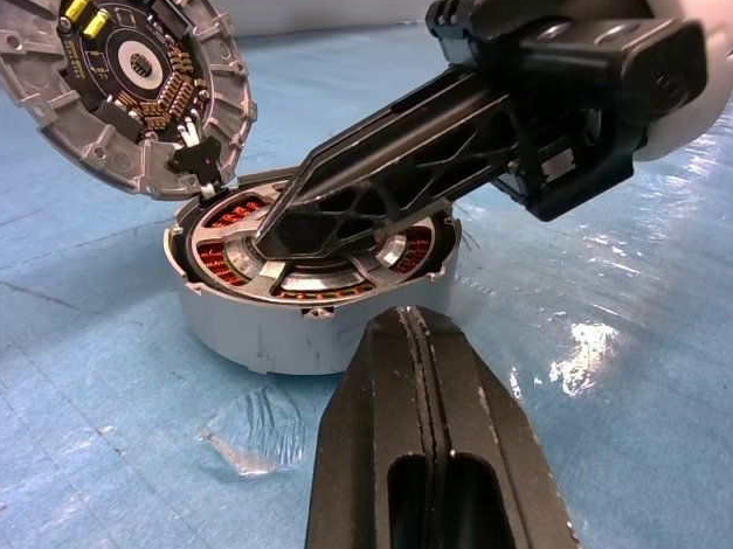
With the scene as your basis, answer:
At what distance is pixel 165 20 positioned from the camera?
167 millimetres

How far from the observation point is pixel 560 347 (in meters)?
0.157

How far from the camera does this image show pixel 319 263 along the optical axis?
13.9 cm

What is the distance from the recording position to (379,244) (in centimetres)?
14.5

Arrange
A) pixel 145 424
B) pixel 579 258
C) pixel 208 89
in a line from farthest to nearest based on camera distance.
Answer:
pixel 579 258
pixel 208 89
pixel 145 424

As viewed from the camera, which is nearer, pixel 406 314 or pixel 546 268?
pixel 406 314

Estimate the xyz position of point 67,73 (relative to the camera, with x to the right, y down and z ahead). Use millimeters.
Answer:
(-91, -61, 140)

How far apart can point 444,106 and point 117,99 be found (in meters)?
0.109

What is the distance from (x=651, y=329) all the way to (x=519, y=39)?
119 mm

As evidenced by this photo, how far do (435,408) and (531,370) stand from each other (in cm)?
9.2

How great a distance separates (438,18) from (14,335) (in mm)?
171

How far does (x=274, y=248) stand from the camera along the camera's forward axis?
13.5 centimetres

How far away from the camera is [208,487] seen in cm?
11.8

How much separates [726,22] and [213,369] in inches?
6.41

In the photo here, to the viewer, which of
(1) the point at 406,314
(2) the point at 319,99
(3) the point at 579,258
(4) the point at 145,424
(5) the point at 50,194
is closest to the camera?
(1) the point at 406,314

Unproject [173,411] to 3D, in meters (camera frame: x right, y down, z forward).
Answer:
(-0.057, 0.041, 0.136)

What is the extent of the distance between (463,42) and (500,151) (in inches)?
1.12

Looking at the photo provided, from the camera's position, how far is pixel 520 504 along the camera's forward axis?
0.181ft

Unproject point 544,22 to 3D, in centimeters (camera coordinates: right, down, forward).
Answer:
(4.1, -5.8, 10.6)

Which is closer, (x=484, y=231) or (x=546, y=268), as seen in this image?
(x=546, y=268)

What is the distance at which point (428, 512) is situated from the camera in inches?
2.44

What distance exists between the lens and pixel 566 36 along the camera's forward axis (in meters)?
0.099

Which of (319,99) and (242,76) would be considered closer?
(242,76)
